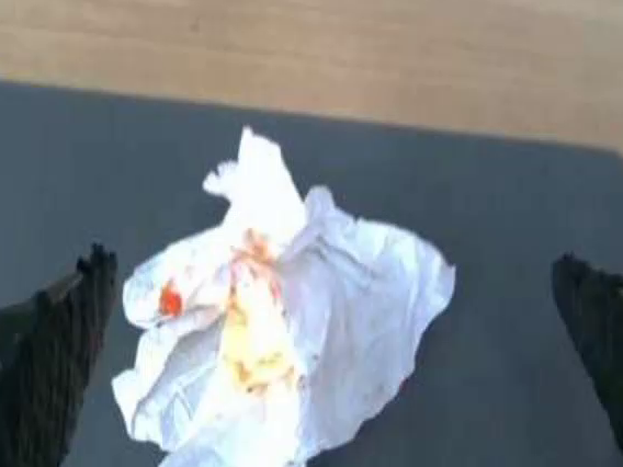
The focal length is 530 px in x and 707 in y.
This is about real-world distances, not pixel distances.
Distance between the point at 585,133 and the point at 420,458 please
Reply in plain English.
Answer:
Roughly 16.2 centimetres in a straight line.
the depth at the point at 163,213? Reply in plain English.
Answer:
The depth is 20.3 centimetres.
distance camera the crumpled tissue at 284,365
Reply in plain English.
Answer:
About 16.6 centimetres.
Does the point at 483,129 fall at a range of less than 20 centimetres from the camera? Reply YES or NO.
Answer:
NO
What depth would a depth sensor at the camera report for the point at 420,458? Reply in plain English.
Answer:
That's 18.1 centimetres.
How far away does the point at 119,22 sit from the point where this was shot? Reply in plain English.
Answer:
I'd estimate 24.6 centimetres.
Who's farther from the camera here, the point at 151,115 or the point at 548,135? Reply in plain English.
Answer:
That would be the point at 548,135.
